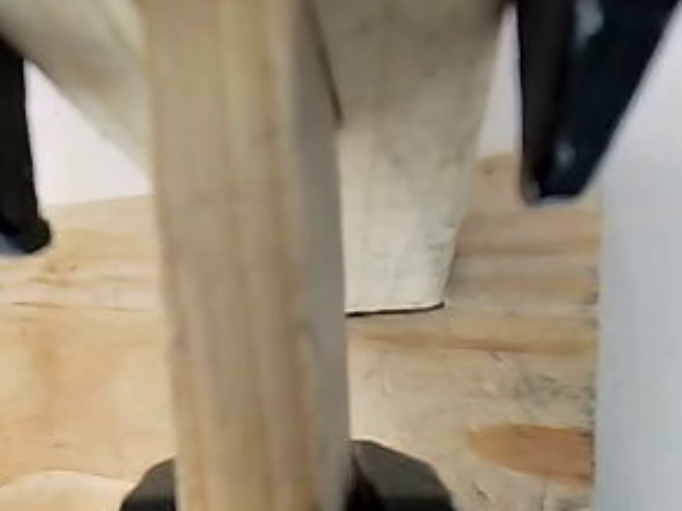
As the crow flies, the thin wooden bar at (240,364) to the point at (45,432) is 13.9 cm.
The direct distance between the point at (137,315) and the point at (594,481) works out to 11.0 cm.
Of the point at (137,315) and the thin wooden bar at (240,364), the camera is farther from the point at (137,315).
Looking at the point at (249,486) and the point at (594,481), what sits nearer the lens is the point at (249,486).
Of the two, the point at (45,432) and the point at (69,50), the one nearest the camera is the point at (69,50).
